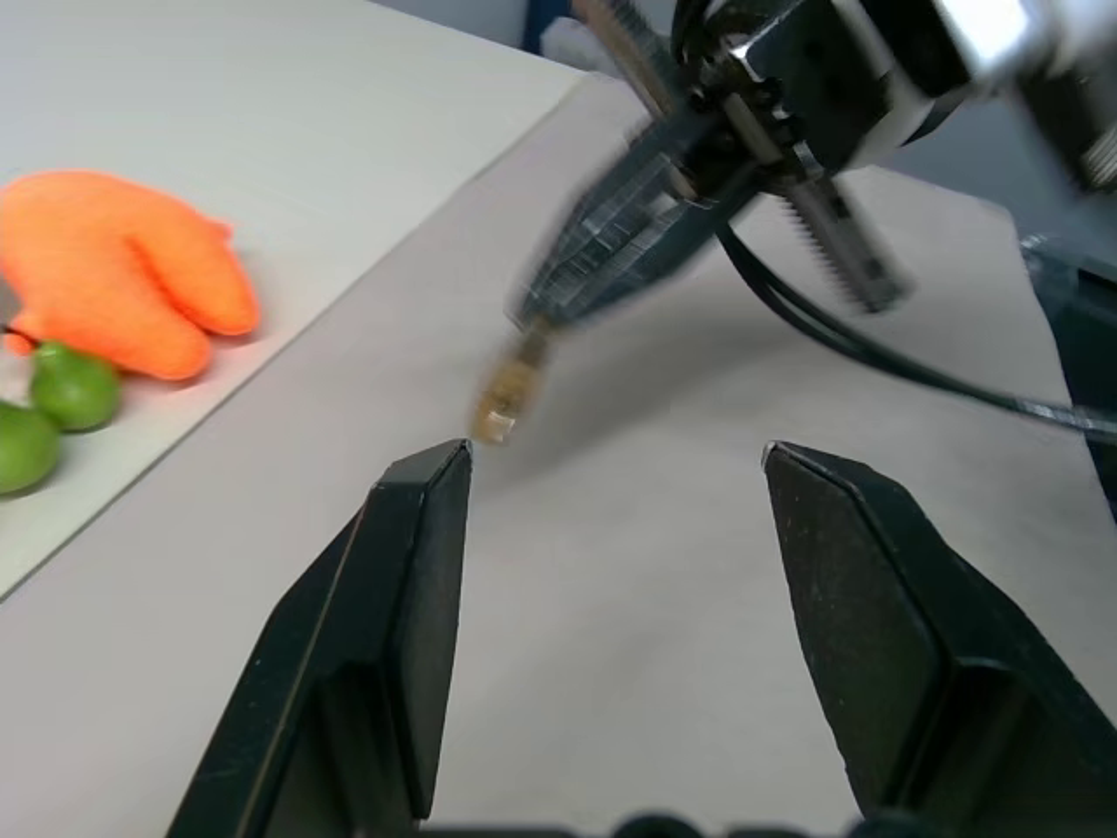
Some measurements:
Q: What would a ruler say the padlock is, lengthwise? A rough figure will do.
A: 3 cm
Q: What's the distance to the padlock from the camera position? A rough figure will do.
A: 15 cm
